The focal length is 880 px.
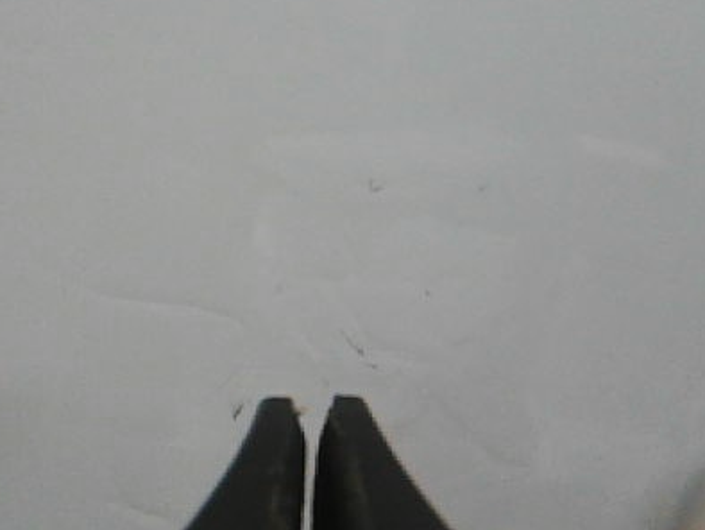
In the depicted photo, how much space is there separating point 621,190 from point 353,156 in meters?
0.08

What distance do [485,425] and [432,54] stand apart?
0.12 meters

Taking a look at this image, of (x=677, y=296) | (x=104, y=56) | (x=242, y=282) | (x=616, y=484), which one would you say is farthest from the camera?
(x=616, y=484)

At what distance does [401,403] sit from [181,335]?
0.07 meters

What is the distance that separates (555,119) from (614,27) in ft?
0.10

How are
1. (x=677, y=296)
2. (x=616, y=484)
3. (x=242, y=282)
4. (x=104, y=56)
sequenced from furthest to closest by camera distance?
(x=616, y=484) > (x=677, y=296) > (x=242, y=282) > (x=104, y=56)

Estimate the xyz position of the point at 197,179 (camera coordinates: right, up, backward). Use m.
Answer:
(-0.043, 0.024, -0.242)

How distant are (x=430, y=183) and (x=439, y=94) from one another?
0.084 feet

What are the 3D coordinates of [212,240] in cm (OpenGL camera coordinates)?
(-4.0, 0.7, -24.8)

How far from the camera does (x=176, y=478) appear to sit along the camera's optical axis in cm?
27.3

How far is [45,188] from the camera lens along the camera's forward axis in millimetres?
236

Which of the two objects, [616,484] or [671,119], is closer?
[671,119]

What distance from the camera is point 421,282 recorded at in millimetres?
262

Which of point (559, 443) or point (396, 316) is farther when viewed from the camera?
point (559, 443)

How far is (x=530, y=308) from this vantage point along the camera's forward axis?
0.27 metres

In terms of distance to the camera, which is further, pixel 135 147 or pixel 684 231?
pixel 684 231

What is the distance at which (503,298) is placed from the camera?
268 mm

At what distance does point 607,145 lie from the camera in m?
0.26

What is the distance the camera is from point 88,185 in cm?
23.8

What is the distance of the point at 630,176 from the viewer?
26.0 cm

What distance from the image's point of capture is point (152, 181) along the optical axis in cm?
24.1

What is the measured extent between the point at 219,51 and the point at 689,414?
187 mm

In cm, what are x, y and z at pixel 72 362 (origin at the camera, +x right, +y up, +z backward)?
(-8.1, -2.8, -25.4)
